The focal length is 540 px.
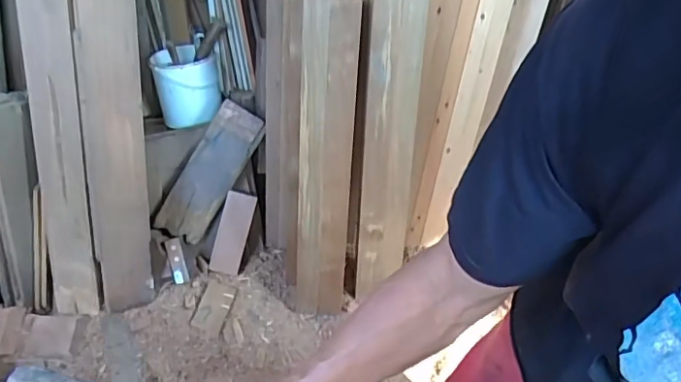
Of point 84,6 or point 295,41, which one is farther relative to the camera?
point 295,41

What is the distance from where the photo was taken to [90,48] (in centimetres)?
106.5

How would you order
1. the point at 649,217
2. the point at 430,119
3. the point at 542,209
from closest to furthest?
1. the point at 649,217
2. the point at 542,209
3. the point at 430,119

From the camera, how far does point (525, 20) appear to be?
48.40 inches

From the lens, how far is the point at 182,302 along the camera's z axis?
1380mm

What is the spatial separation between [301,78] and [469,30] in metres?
0.41

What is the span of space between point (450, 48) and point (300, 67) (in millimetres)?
368

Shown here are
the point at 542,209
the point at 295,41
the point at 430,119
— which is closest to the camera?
the point at 542,209

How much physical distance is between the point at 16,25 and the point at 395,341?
0.97 metres

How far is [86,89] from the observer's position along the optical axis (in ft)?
3.51

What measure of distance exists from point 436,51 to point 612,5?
3.443 ft

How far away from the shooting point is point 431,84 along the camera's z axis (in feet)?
4.27

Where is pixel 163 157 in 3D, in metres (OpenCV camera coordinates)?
(-0.447, -0.084, 1.369)

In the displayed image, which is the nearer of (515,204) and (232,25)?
(515,204)

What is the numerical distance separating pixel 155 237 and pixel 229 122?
1.178ft

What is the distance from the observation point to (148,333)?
131.1cm

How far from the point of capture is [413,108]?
1.30 m

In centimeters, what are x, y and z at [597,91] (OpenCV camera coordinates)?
(11.9, -4.6, 25.2)

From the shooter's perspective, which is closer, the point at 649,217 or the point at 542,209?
the point at 649,217

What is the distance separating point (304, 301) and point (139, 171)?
1.661 ft

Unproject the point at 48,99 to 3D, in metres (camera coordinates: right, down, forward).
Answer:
(-0.600, -0.189, 1.117)

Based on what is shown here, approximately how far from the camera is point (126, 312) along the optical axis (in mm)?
1312

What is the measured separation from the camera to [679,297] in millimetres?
298
